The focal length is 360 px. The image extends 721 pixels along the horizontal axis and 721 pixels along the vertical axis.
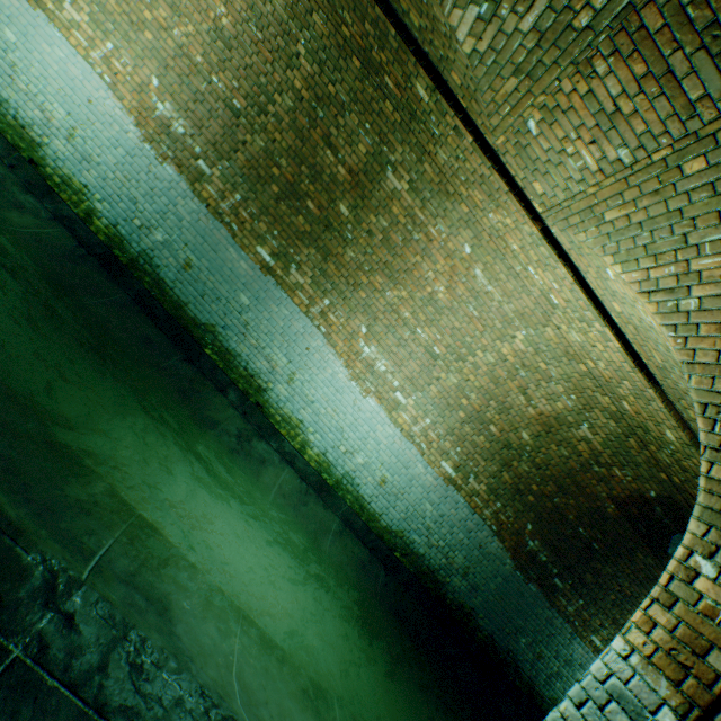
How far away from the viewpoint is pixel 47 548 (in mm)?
1807

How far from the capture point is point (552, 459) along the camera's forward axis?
6488 millimetres

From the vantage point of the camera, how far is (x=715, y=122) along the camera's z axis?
7.16 feet

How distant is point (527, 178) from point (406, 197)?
1.97 metres

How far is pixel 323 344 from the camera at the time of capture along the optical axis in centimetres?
626

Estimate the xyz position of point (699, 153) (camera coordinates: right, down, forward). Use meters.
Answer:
(2.19, -1.34, 2.34)

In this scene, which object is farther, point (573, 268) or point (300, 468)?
point (300, 468)

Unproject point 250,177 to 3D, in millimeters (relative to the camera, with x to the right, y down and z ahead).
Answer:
(-1776, -2960, 5828)

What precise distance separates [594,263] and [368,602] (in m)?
5.59

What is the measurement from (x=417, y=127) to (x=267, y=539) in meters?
5.47

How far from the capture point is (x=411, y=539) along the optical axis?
265 inches

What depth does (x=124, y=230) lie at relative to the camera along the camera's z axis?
5711 millimetres

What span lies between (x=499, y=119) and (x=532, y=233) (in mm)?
1193

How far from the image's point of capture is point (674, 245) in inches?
106

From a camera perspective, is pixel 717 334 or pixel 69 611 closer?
pixel 69 611

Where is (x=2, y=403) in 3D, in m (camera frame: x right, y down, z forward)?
(-2.63, 0.32, 2.65)

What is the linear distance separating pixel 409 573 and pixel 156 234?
24.1 ft

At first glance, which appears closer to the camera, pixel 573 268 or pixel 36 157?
pixel 573 268

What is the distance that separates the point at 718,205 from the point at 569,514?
6202 millimetres

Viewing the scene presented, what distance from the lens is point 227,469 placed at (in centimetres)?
492

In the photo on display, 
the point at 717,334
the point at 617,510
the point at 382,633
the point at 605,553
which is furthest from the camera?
the point at 605,553

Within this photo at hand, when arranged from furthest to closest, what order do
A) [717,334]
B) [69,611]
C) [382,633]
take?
1. [382,633]
2. [717,334]
3. [69,611]

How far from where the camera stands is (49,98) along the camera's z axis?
5.44 m
